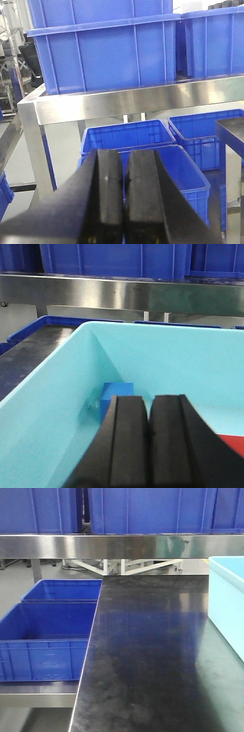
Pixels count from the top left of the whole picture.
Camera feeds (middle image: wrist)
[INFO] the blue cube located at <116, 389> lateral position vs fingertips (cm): left 3
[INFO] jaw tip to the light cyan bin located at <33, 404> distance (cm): 15
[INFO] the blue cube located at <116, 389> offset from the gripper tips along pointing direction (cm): 18
